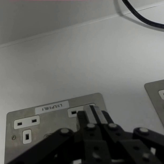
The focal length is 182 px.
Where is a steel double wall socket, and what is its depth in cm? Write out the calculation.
Position in the image: (54, 118)
Edge pixels: (5, 138), (101, 94)
Size in pixels = √((101 − 5)² + (138 − 94)²) = 106 px
Physical size ≈ 15.0 cm
Distance = focal length × physical size ÷ size in pixels = 182 × 15.0 ÷ 106 = 25.8 cm
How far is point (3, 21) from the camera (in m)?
0.330
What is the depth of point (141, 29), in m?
0.311
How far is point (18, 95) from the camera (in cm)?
29.6
